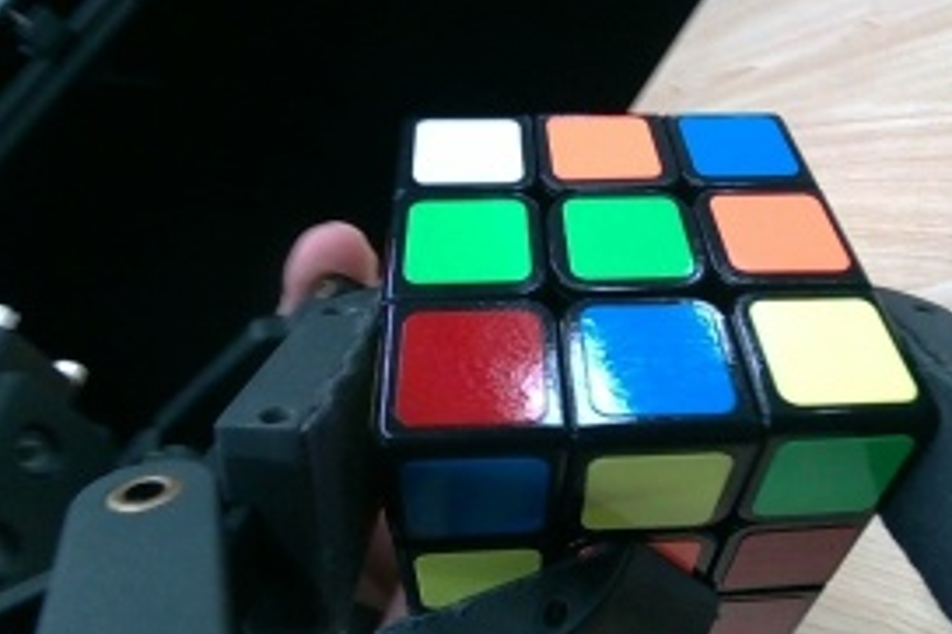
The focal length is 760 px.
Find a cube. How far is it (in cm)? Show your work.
Location: (631, 274)
Opposite edges: (383, 378), (918, 378)
Apparent size = 918 − 383 = 535 px
Real size ≈ 5.4 cm
Distance = focal length × real size / apparent size = 760 × 5.4 / 535 = 7.7 cm
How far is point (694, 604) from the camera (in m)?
0.097
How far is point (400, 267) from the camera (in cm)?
8.3
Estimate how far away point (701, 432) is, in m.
0.073
